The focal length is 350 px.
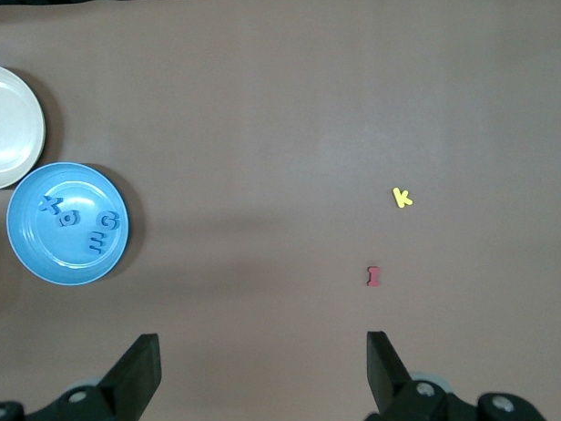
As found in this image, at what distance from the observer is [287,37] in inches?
21.73

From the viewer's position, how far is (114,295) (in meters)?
0.60

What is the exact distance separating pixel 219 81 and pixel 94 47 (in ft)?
0.69

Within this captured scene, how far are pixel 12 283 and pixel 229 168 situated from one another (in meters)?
0.42

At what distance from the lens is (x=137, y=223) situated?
585 mm

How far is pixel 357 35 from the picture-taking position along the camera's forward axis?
0.55 m

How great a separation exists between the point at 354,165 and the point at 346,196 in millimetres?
51

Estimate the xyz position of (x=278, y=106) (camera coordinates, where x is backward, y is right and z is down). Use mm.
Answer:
(-560, -4, -166)

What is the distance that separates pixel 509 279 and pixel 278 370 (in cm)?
40.9

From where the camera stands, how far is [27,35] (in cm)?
57.1

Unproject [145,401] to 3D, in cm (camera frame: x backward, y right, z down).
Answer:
(-13.5, -5.2, 7.3)

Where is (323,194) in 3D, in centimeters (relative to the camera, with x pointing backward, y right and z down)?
(-56.7, 7.0, -2.6)

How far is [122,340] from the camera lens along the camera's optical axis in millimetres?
601

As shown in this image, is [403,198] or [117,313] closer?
[403,198]

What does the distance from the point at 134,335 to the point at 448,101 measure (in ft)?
2.11

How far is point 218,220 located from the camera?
57.8cm

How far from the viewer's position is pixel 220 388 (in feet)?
1.96

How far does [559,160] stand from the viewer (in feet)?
1.79

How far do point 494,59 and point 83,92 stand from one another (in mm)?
659
